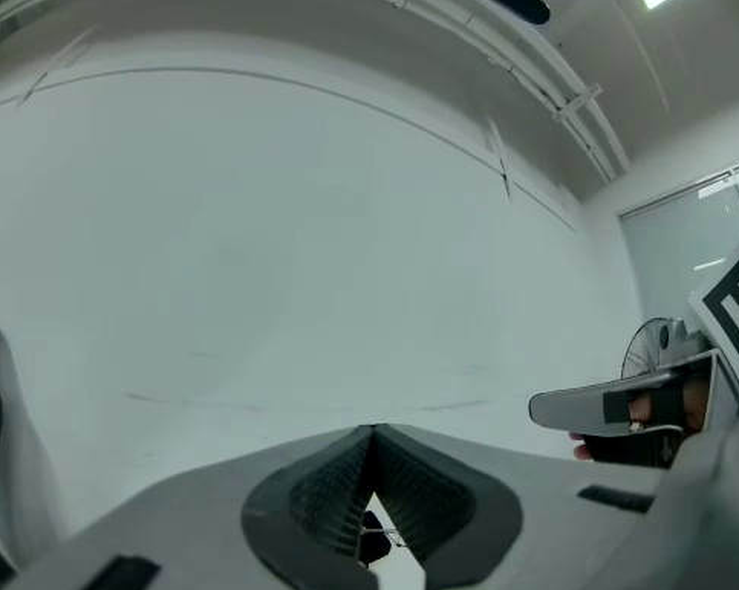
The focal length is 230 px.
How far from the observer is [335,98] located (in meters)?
0.775

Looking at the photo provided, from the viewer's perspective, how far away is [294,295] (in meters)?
0.544

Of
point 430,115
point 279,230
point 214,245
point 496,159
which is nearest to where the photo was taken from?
point 214,245

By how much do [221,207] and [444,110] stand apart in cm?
128.7

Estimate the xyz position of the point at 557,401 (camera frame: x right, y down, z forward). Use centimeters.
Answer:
(12.3, 6.7, 11.7)

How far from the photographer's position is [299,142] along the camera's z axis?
657 millimetres

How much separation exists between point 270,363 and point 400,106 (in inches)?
46.35

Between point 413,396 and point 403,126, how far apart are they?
1.046 metres

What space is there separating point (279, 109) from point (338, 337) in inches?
31.41

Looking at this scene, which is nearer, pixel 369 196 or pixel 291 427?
pixel 291 427

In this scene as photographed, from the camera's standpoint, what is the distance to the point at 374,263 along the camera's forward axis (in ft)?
2.134

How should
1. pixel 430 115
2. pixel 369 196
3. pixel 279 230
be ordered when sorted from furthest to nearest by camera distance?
pixel 430 115 → pixel 369 196 → pixel 279 230

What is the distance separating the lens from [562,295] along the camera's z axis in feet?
3.537

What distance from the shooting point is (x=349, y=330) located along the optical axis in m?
0.576

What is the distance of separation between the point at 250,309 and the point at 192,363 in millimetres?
179

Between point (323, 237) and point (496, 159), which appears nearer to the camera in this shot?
point (323, 237)

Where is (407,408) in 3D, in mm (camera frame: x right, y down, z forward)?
(106, 312, 584)

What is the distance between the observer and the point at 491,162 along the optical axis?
42.95 inches

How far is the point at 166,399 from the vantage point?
37.4 centimetres

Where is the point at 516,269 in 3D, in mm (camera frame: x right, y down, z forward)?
(650, -120, 928)

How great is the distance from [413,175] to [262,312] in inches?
27.88

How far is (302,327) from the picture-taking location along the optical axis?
533 millimetres

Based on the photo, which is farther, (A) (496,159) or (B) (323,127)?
(A) (496,159)
